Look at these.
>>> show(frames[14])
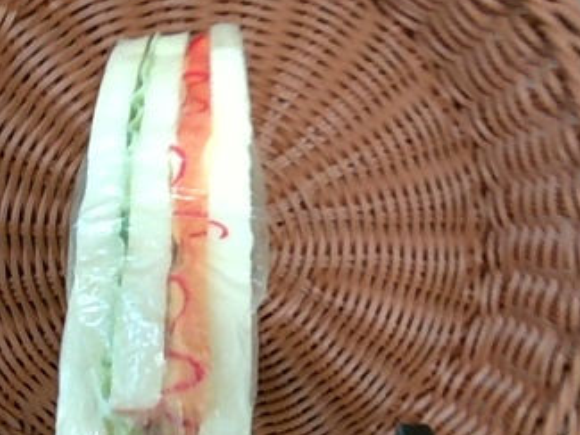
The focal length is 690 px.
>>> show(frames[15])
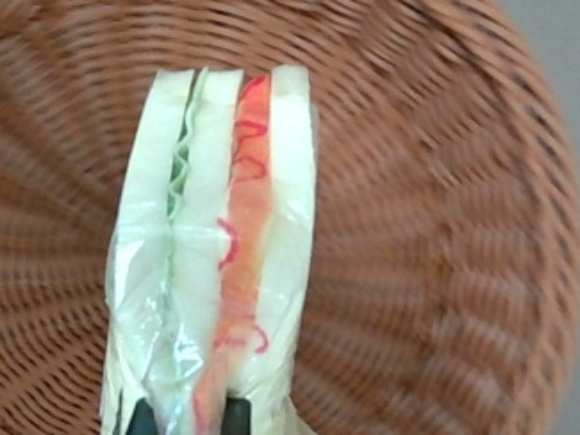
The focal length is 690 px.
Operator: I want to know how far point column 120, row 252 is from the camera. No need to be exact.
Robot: It's about 15 cm away.
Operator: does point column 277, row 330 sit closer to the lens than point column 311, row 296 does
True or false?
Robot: true
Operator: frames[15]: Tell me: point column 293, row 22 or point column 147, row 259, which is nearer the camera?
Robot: Should be point column 147, row 259.
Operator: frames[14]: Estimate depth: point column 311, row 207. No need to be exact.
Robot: Approximately 27 cm.
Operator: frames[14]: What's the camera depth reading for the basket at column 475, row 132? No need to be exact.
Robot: 27 cm from the camera.
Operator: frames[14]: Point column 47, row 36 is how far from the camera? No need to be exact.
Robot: Its depth is about 26 cm.
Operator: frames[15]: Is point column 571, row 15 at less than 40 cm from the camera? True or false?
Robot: true
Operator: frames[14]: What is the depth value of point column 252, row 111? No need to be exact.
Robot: Maybe 27 cm.
